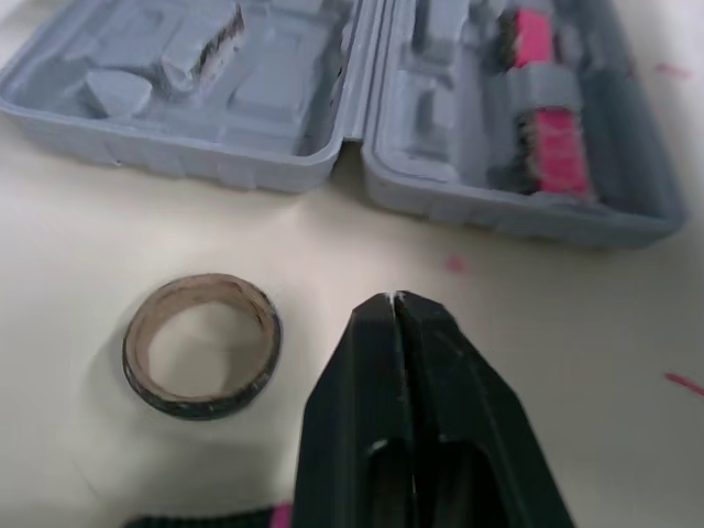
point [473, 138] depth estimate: 18.0 cm
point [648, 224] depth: 15.3 cm
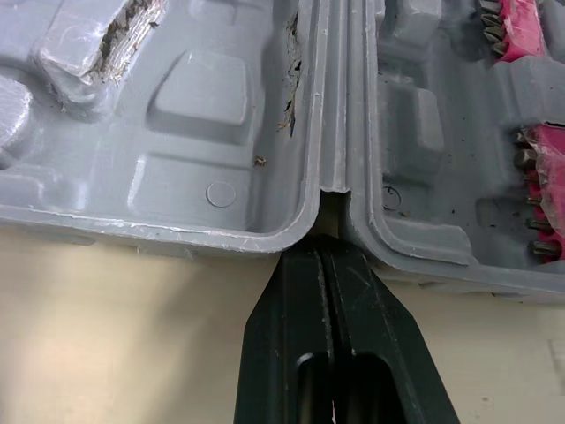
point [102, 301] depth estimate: 8.6 cm
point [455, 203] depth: 11.3 cm
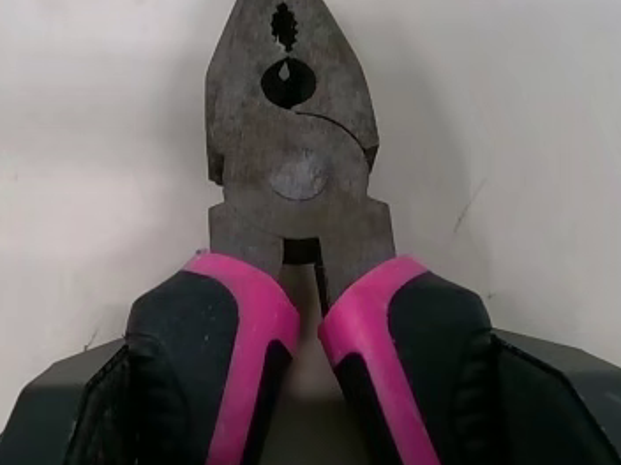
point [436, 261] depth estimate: 11.2 cm
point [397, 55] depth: 13.1 cm
